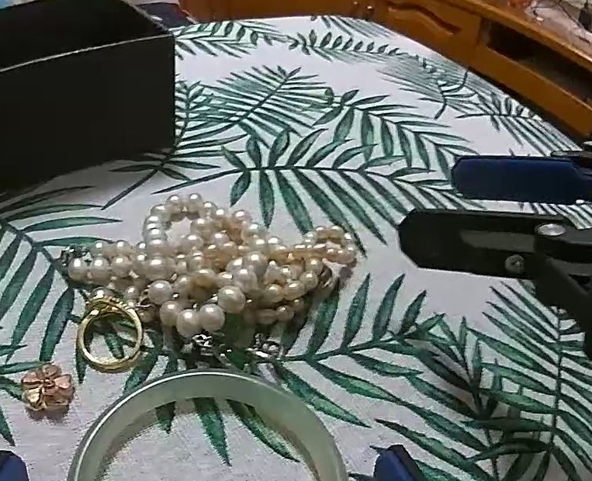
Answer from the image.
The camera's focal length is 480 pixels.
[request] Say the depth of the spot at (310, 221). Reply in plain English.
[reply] Seen from the camera, the spot at (310, 221) lies at a depth of 0.193 meters.
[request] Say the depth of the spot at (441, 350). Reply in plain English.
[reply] Seen from the camera, the spot at (441, 350) lies at a depth of 0.156 meters.
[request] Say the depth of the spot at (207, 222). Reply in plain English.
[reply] Seen from the camera, the spot at (207, 222) lies at a depth of 0.163 meters.
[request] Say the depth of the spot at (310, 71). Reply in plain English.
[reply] Seen from the camera, the spot at (310, 71) lies at a depth of 0.317 meters.
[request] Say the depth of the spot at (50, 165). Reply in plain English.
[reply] Seen from the camera, the spot at (50, 165) lies at a depth of 0.187 meters.
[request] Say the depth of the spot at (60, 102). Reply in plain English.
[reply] Seen from the camera, the spot at (60, 102) lies at a depth of 0.171 meters.
